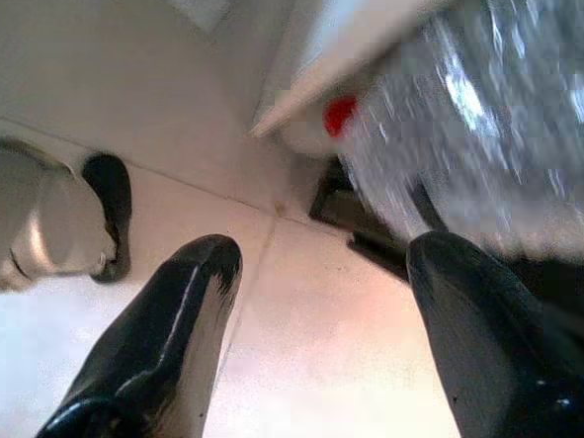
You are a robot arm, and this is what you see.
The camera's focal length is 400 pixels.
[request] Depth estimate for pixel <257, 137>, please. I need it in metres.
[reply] Somewhere near 0.637 m.
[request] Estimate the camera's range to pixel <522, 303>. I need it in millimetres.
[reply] Pixel <522, 303> sits about 67 mm away.
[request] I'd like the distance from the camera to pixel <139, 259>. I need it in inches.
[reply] 24.5 in.
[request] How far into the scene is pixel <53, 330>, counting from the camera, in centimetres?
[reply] About 59.4 cm from the camera.
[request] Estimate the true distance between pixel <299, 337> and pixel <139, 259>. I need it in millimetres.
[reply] My estimate is 307 mm.
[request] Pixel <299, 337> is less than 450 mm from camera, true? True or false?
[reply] false
